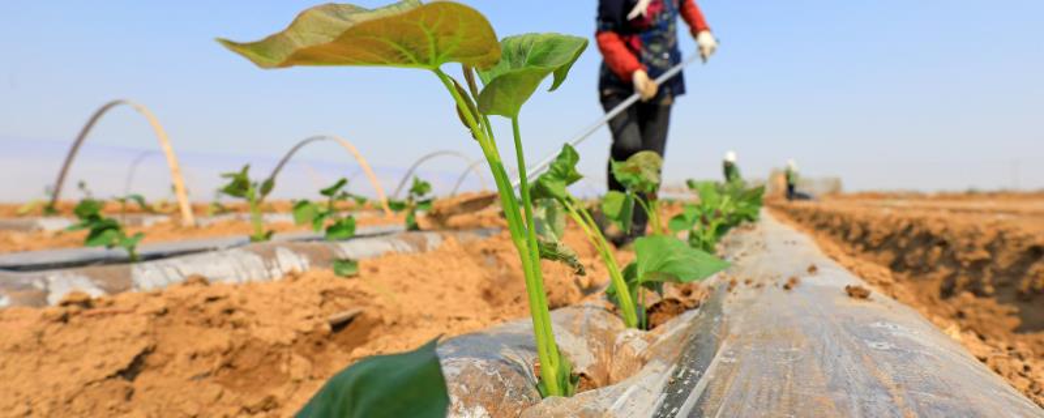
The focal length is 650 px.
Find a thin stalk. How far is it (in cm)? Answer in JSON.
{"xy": [520, 244], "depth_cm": 39.6}
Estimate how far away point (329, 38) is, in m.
0.296
